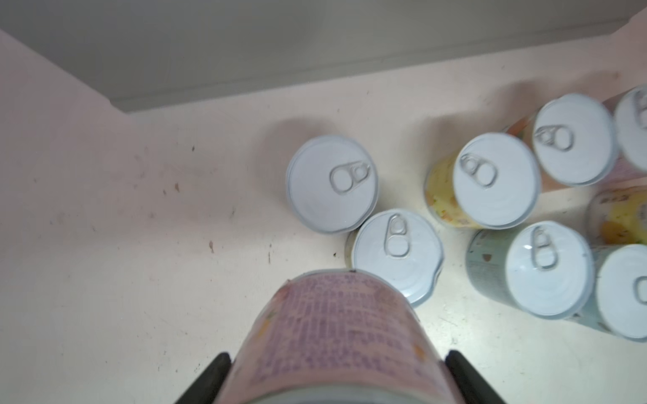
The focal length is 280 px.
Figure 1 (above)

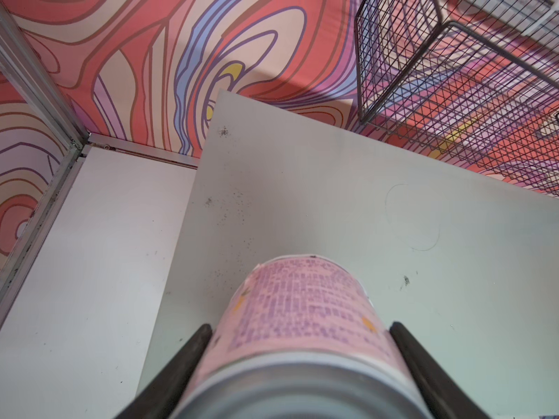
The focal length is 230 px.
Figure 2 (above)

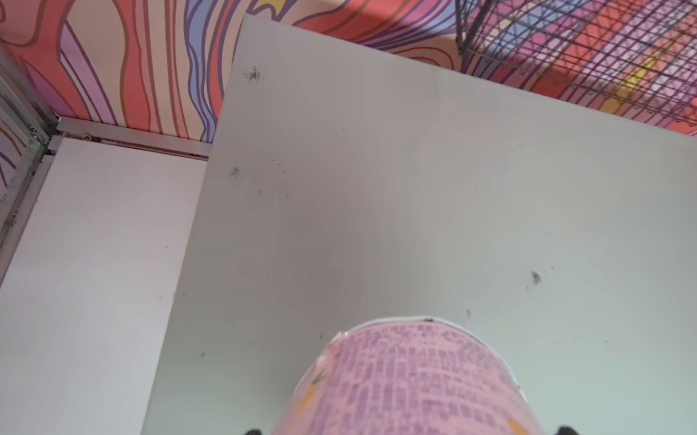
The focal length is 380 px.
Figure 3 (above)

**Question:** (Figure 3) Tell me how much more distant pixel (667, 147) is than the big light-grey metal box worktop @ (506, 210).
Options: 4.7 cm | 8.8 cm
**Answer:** 4.7 cm

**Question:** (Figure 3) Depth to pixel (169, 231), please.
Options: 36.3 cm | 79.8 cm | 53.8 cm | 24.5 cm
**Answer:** 53.8 cm

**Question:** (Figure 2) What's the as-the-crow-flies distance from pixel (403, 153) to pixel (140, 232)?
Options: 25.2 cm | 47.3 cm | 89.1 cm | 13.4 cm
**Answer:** 47.3 cm

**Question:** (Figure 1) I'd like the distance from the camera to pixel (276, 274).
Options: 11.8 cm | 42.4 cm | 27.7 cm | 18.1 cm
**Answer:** 27.7 cm

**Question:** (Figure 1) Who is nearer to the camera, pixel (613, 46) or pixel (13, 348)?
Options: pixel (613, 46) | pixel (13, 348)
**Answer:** pixel (13, 348)

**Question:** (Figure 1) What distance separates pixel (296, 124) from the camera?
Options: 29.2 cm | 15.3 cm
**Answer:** 29.2 cm

